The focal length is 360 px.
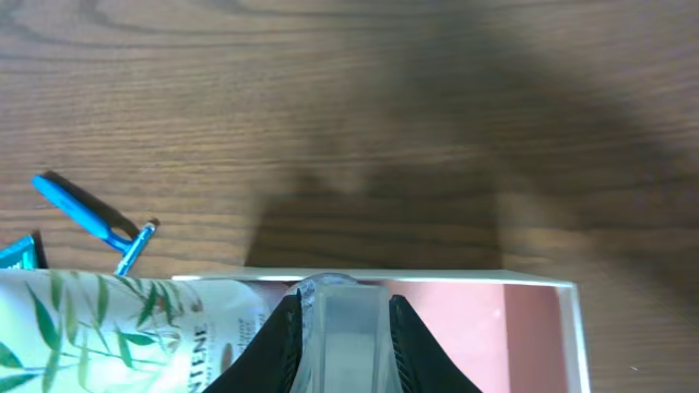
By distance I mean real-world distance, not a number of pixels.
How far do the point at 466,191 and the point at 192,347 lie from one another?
21.0cm

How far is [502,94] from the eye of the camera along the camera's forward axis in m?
0.27

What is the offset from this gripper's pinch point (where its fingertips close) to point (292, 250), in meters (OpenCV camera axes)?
(-0.040, 0.007, 0.170)

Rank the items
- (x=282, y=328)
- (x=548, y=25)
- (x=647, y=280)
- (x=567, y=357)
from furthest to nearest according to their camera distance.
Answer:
(x=548, y=25) → (x=647, y=280) → (x=567, y=357) → (x=282, y=328)

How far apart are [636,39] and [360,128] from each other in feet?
0.72

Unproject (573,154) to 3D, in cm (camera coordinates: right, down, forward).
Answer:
(16.8, -3.0, 25.9)

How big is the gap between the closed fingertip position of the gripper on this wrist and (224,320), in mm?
58

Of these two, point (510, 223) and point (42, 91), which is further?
point (42, 91)

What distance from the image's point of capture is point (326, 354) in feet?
0.27

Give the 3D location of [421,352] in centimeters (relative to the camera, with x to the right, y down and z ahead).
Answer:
(1.4, 2.9, 6.5)

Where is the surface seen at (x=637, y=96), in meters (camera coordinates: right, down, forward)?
(0.217, -0.073, 0.261)

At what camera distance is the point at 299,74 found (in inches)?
11.28

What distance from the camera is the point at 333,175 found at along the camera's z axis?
27.1cm

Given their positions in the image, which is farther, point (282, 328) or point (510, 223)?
point (510, 223)

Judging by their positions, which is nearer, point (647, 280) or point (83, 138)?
point (647, 280)

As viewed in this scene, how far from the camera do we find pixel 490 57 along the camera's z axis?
27.6 centimetres

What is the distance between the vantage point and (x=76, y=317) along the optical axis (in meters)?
0.08

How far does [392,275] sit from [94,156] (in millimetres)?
260

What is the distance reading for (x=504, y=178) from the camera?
0.855 feet

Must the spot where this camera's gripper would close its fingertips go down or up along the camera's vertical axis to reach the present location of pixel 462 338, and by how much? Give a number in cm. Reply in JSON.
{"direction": "down", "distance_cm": 6.5}

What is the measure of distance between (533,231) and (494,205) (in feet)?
0.11

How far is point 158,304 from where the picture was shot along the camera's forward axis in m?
0.10

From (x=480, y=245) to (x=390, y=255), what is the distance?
65mm

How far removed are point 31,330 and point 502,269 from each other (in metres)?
0.25

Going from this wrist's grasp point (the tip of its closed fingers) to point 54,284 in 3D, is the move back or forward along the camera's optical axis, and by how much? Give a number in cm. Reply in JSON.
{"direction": "back", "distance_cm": 1.7}

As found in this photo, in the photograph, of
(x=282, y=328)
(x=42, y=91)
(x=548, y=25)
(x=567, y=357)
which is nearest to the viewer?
(x=282, y=328)

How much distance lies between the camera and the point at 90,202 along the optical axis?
28.5 centimetres
